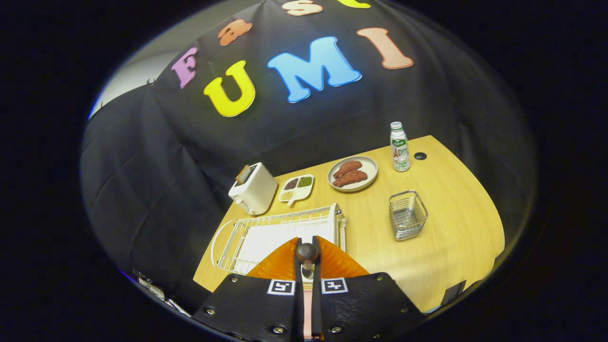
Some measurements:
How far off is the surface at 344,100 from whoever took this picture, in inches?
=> 22.7in
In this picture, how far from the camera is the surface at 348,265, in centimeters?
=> 8.9cm
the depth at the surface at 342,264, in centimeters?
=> 9.2cm
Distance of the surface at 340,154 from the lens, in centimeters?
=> 74.6cm
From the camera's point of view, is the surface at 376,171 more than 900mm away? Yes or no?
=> no
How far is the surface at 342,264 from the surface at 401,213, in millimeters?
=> 332mm
